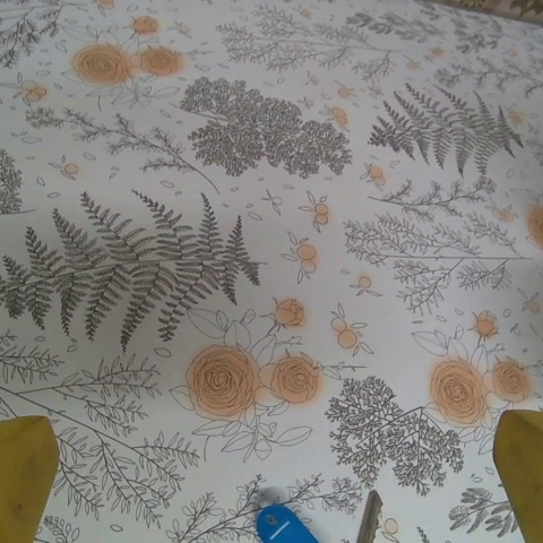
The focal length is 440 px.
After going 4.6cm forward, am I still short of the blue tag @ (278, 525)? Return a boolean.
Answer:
True
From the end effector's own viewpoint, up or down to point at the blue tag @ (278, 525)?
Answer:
Head down to aim at the blue tag @ (278, 525).
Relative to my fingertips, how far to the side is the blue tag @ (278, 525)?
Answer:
My estimate is 0.4cm to the right.
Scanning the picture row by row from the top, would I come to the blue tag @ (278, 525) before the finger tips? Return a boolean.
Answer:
False.
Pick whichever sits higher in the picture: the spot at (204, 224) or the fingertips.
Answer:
In the picture, the spot at (204, 224) appears higher than the fingertips.
